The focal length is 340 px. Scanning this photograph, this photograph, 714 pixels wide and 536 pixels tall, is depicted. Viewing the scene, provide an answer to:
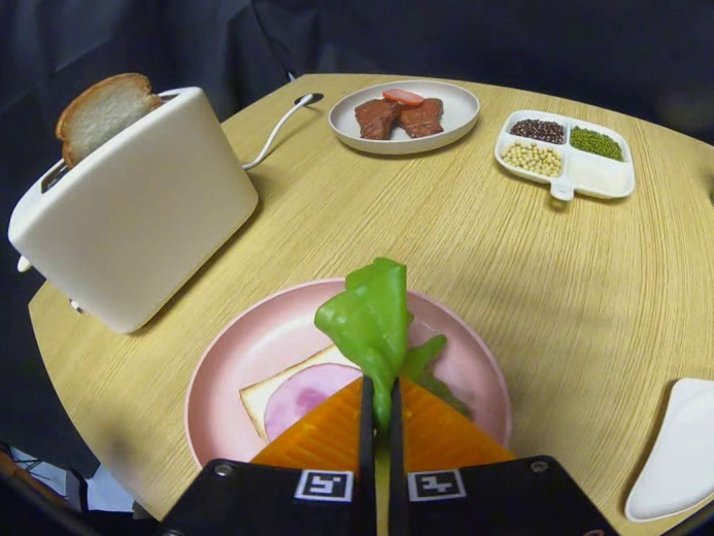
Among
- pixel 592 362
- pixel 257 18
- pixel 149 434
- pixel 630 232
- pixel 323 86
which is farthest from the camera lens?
pixel 257 18

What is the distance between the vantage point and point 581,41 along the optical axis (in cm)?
35.2

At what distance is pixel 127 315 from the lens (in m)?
0.256

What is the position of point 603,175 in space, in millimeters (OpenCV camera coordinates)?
(254, -106, 271)

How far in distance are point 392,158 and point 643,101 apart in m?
0.492

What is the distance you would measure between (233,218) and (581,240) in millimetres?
329

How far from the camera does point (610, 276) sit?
0.220m

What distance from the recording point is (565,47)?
386 mm

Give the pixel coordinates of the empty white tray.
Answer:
[693, 447]

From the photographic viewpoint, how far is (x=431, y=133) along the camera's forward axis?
0.359m

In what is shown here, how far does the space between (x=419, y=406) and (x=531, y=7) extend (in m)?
0.685

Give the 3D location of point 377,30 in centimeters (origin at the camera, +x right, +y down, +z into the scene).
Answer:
(3.6, -66.6, 63.5)

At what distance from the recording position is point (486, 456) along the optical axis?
80 mm

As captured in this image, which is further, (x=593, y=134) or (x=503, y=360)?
(x=593, y=134)

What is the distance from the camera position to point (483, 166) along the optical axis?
33.5 cm

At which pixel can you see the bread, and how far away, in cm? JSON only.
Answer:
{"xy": [266, 396], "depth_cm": 19.1}

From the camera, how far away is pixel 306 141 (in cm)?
44.1

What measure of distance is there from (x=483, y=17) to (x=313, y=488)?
752 mm

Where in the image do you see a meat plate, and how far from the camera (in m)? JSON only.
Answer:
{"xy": [404, 118], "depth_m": 0.400}

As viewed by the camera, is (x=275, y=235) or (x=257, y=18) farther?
(x=257, y=18)

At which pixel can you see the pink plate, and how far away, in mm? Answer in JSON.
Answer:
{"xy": [231, 367], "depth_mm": 221}

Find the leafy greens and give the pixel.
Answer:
[371,325]

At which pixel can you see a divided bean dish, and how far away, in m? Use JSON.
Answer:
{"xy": [568, 156], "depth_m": 0.296}
